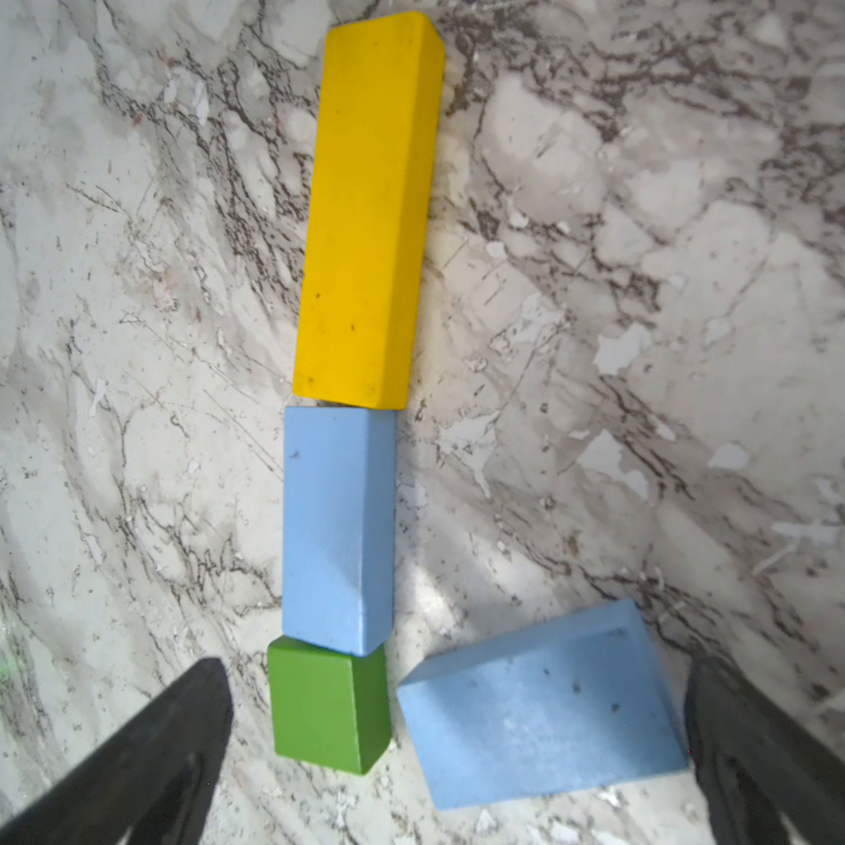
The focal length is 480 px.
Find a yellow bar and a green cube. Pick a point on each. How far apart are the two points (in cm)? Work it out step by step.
Yellow bar: at (368, 212), depth ~ 12.0 cm
Green cube: at (327, 702), depth ~ 12.8 cm
Gap across the image ~ 12.1 cm
Depth gap = 12.8 - 12.0 = 0.8 cm
Straight-line distance = sqrt(gap across the image**2 + depth gap**2) = sqrt(12.1**2 + 0.8**2) = 12.1 cm
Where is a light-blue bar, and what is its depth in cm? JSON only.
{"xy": [339, 527], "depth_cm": 12.6}
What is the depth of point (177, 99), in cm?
17.1
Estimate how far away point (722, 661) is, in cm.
10.2
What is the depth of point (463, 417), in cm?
12.6
